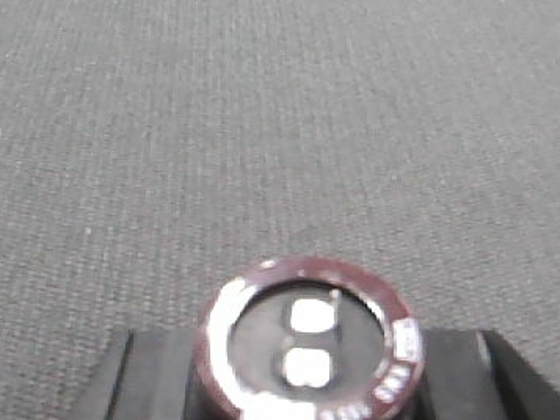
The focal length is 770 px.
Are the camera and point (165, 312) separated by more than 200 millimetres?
No.

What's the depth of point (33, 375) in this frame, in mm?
Approx. 135 millimetres.

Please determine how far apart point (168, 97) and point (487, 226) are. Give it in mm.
Approx. 88 millimetres.

